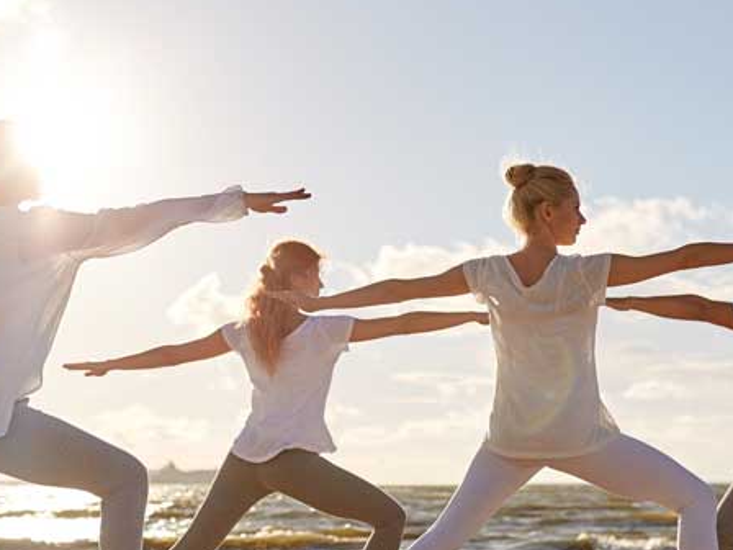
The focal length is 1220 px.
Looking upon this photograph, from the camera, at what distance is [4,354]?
178 inches

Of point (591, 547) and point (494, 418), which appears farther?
point (591, 547)

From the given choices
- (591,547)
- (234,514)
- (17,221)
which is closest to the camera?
(17,221)

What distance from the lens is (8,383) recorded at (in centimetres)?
451

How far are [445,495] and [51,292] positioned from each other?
37.9 meters

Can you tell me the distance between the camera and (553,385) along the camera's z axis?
195 inches

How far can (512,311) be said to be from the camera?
16.3ft

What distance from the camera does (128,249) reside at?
4.68 meters

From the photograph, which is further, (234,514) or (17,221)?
(234,514)

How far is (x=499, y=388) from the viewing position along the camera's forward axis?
509 cm

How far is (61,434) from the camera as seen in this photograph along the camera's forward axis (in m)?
4.60

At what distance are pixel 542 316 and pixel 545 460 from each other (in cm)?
60

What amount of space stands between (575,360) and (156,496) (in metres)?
43.6

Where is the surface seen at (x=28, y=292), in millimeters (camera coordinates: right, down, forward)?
(-1276, 65, 4581)

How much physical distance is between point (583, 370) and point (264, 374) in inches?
68.0

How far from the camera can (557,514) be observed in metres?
25.3

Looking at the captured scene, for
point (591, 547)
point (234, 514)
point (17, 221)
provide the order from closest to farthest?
point (17, 221) → point (234, 514) → point (591, 547)

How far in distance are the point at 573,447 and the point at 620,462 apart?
230 millimetres

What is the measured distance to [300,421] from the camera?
589 cm

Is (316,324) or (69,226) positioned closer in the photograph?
(69,226)

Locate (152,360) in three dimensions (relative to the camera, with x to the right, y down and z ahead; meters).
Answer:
(-1.07, 0.43, 6.05)

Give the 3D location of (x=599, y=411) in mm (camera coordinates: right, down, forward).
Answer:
(957, 562, 5004)

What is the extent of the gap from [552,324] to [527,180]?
624mm
